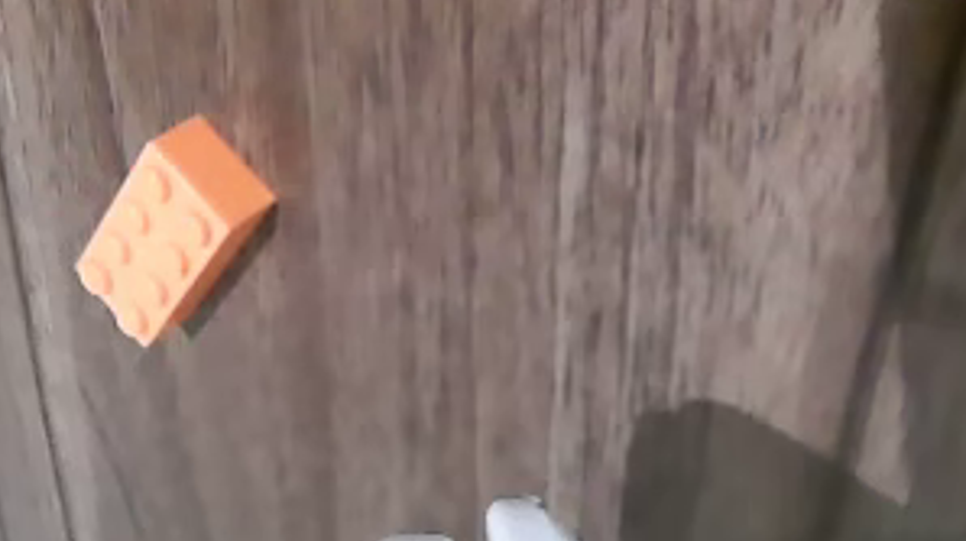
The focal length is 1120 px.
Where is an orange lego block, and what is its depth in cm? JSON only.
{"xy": [186, 208], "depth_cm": 15.8}
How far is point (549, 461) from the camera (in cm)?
14.8
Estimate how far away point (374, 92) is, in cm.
14.3
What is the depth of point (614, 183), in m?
0.127
